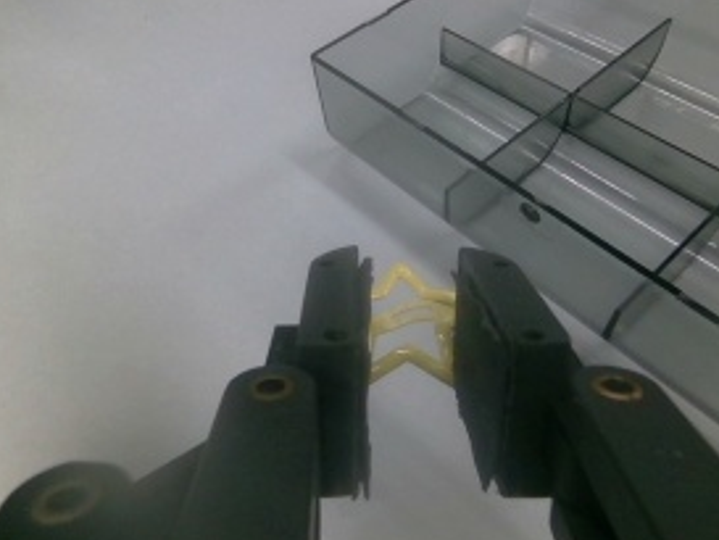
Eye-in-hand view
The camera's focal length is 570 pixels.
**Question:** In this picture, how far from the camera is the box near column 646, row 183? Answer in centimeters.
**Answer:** That's 19.0 cm.

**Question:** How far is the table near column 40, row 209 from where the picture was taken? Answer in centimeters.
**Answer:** About 22.1 cm.

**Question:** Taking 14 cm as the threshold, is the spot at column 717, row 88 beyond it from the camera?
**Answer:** Yes.

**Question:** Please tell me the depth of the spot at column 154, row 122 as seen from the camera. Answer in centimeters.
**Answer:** About 24.4 cm.

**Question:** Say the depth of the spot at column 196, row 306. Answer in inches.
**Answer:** About 7.4 in.

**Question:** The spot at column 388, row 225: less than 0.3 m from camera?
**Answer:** Yes.

